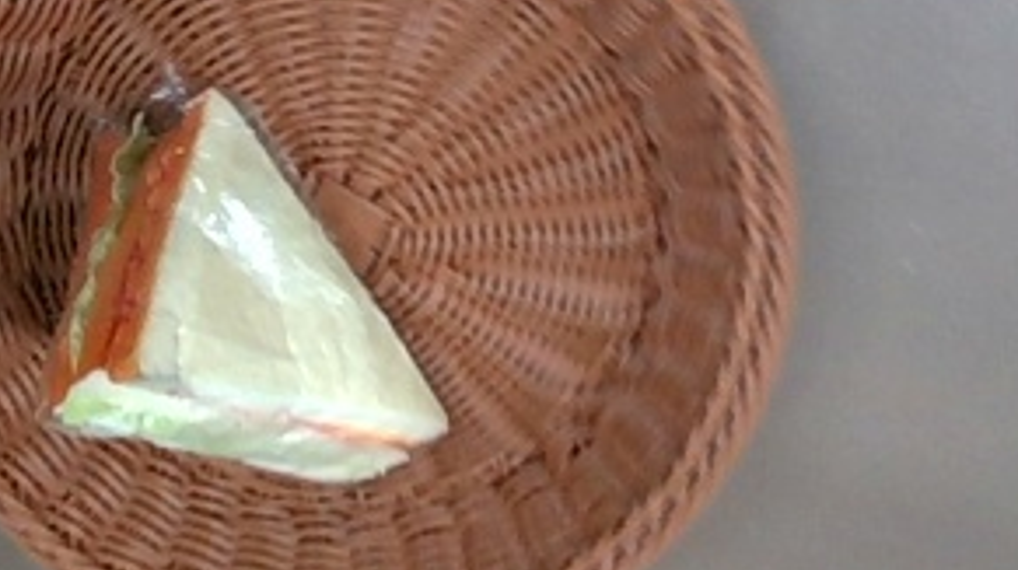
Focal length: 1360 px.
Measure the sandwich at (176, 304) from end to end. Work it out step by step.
Actual span ≈ 11.3 cm
Edges: (92, 183), (293, 473)
Span in the image = √((293 - 92)² + (473 - 183)²) = 353 px
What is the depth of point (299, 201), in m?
0.434
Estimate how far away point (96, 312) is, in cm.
38.3
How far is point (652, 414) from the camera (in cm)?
45.9
